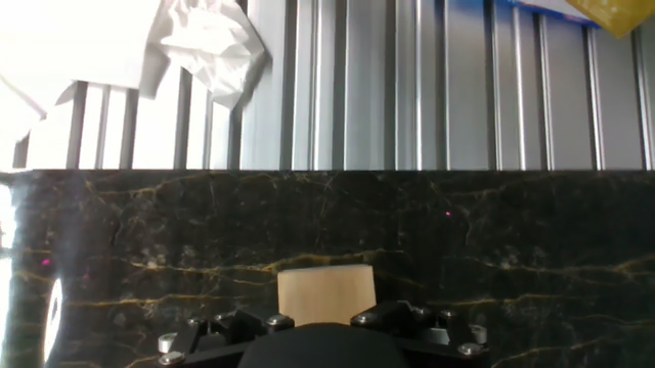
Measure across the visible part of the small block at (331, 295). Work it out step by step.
Actual size ≈ 5.9 cm
Opposite edges: (279, 299), (375, 292)
Apparent size = √((375 - 279)² + (299 - 292)²) = 96 px
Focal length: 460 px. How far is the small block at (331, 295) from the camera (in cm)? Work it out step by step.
Depth = focal length · actual size / apparent size = 460 · 5.9 / 96 = 28.3 cm
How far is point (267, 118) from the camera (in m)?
0.361
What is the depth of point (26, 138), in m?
0.353
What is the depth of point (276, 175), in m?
0.352
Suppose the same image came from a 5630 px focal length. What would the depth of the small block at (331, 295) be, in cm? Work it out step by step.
Depth = focal length · actual size / apparent size = 5630 · 5.9 / 96 = 346.0 cm
